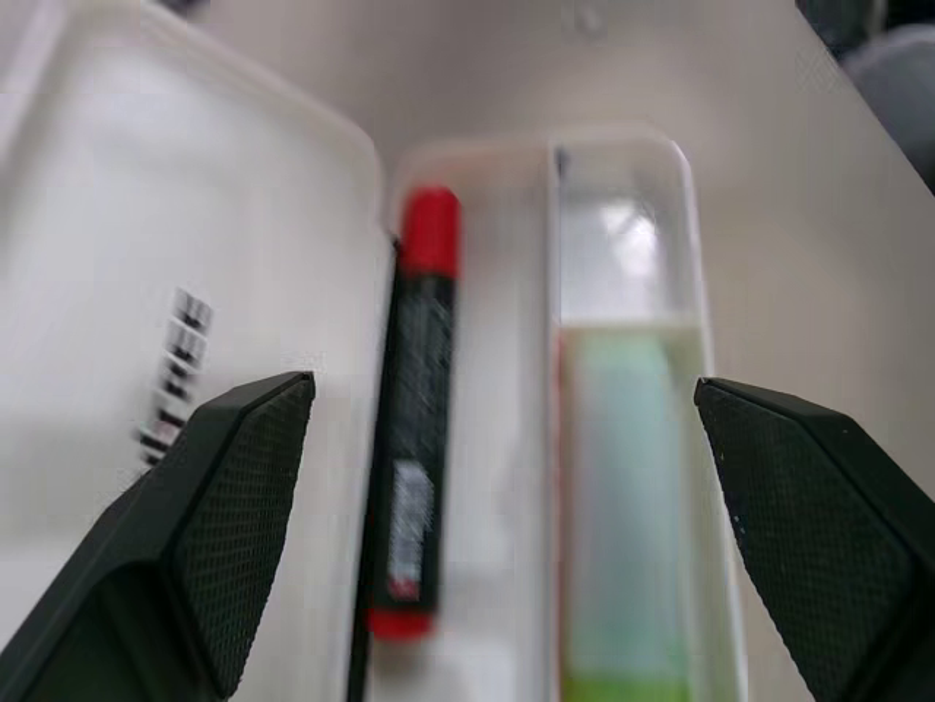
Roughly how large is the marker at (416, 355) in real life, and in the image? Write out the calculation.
Actual span: about 12.8 cm
Opposite edges: (400, 640), (426, 188)
Span in the image = sqrt((426 - 400)^2 + (640 - 188)^2) = 453 px
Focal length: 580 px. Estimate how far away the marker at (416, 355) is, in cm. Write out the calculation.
Depth = focal length * actual span / span in the image = 580 * 12.8 / 453 = 16.4 cm
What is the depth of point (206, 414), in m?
0.074
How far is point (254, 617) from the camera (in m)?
0.076
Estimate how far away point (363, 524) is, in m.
0.151
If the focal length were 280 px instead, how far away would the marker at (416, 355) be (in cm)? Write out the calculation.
Depth = focal length * actual span / span in the image = 280 * 12.8 / 453 = 7.9 cm
